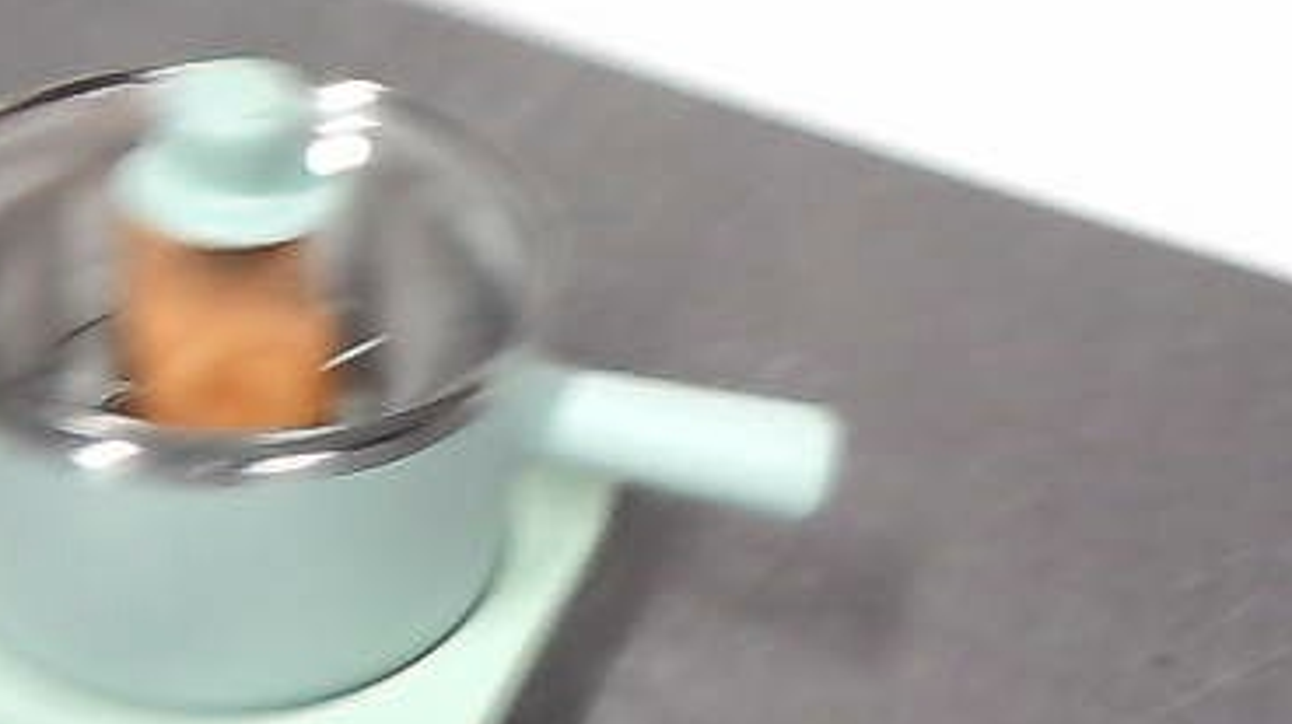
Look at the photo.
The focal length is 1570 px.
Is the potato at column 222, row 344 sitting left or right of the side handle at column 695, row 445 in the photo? left
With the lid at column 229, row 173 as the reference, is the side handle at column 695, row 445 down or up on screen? down
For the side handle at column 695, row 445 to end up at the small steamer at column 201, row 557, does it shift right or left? left
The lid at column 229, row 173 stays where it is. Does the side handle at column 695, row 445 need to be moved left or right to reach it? left
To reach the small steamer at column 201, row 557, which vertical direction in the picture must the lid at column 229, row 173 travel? down
